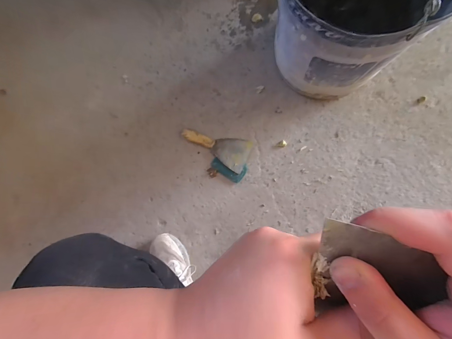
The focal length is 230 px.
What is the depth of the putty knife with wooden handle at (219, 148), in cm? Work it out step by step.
Opposite edges: (182, 130), (242, 170)
Physical size: about 20.3 cm
Size in the image = sqrt((242 - 182)^2 + (170 - 130)^2) = 72 px
Distance from the camera = focal length * physical size / size in the image = 230 * 20.3 / 72 = 64.8 cm
